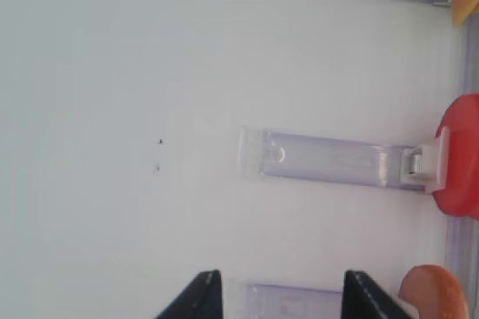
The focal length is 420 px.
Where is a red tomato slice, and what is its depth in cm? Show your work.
Pixel: (468, 119)
Edge pixels: (461, 214), (468, 95)
Size in the image = √((468 - 461)² + (214 - 95)²) = 119 px
True size ≈ 7.7 cm
Depth = focal length × true size / size in the image = 420 × 7.7 / 119 = 27.2 cm
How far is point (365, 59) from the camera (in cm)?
33.9
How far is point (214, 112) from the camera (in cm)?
33.3
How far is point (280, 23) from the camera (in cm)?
34.0
